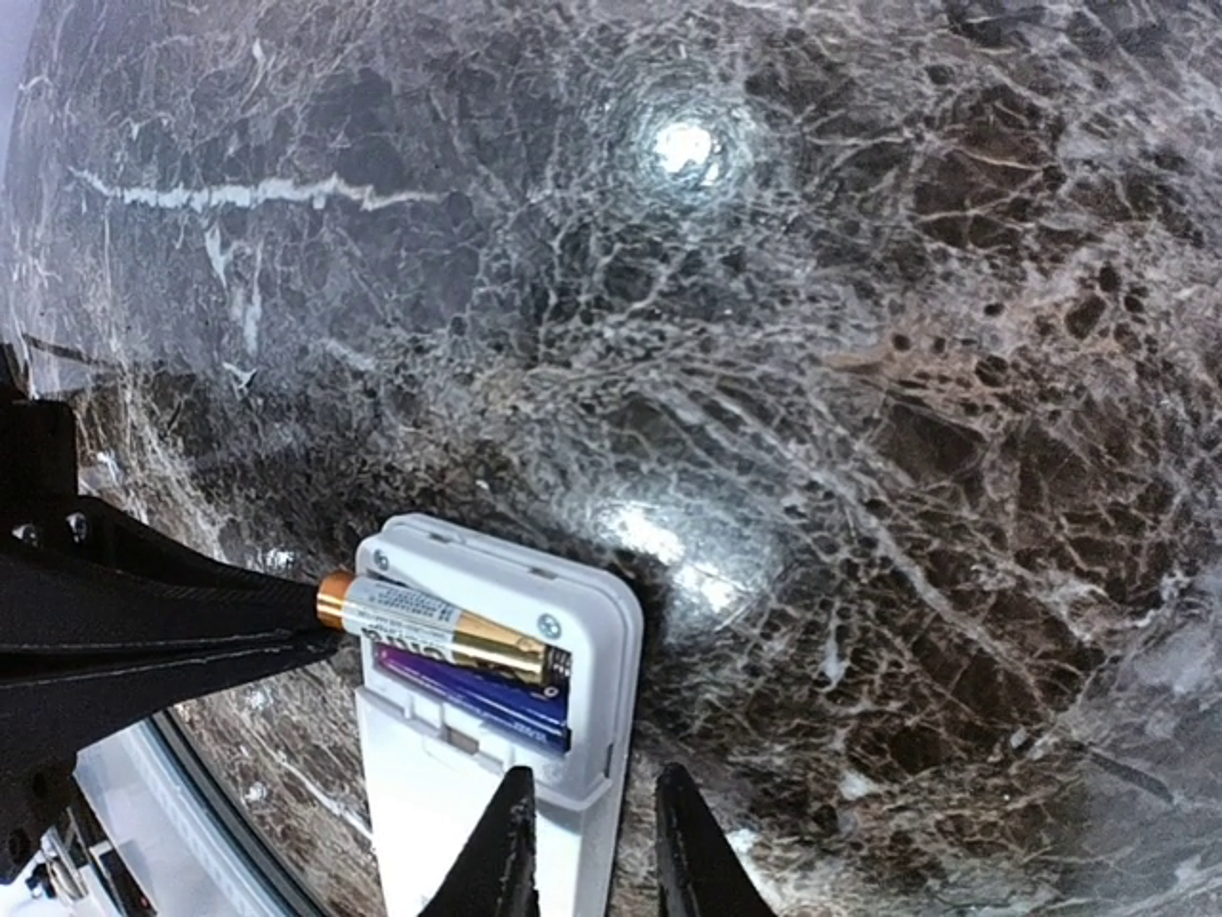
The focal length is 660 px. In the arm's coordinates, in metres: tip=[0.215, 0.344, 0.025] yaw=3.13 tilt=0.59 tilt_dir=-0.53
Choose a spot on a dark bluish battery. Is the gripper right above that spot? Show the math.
Dark bluish battery: pixel (520, 707)
Going straight down, the gripper lands at: (599, 789)
Offset right in the image ≈ -0.014 m
Offset up in the image ≈ 0.011 m
Image right, in the arm's axes = (cos(yaw), sin(yaw)) = (cos(3.13), sin(3.13)) = (-1.000, 0.012)
Image up, in the arm's axes = (-sin(yaw), cos(yaw)) = (-0.012, -1.000)
Move = offset right × image right + offset up × image up = -0.014 × (-1.000, 0.012) + 0.011 × (-0.012, -1.000) = (0.014, -0.011) m
Goal = tip + move = (0.215, 0.344) + (0.014, -0.011) = (0.229, 0.333) m
Distance to move = √(0.014² + (-0.011)²) = 0.018 m
Lined up (within 0.02 m)? 0.018 < 0.02, so yes
